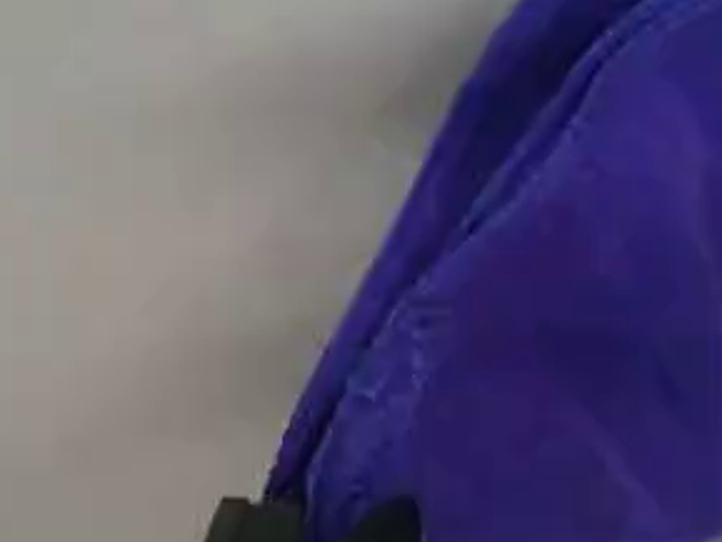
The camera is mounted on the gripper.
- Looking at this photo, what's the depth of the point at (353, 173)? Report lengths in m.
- Maybe 0.280 metres.
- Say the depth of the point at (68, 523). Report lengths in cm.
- Somewhere near 33.7 centimetres.
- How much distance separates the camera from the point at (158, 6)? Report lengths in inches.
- It's roughly 10.7 inches from the lens.
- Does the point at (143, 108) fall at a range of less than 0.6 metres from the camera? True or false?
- True
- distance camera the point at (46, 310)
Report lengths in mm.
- Estimated at 310 millimetres.
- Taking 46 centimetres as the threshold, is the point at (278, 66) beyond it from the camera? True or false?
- False
